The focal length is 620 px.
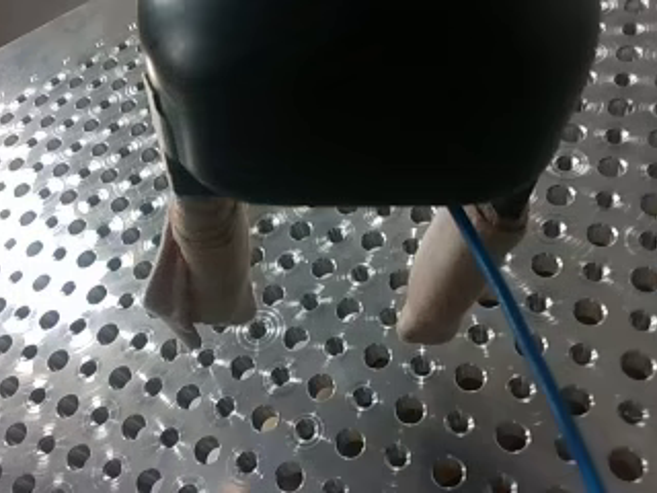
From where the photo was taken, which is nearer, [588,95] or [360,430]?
[360,430]

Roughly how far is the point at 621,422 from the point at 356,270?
0.090m

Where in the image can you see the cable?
(522, 339)

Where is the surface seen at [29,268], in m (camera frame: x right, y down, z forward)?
(-0.122, 0.009, 0.250)

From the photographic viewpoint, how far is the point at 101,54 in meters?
0.329

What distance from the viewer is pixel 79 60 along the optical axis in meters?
0.330

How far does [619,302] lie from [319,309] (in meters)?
0.090

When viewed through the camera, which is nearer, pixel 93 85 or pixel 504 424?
pixel 504 424

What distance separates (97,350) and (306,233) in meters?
0.086

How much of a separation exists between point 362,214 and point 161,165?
0.097 m

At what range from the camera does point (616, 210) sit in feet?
0.669

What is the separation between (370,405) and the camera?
0.185 meters

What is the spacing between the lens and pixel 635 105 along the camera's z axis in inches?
8.95

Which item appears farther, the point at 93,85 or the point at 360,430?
the point at 93,85

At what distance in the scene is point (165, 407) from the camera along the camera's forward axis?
0.652 ft

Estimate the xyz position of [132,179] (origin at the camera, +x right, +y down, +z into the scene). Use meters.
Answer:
(-0.085, -0.029, 0.269)

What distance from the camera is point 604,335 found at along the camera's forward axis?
0.181 metres

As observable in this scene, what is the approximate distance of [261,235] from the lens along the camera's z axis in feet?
0.762
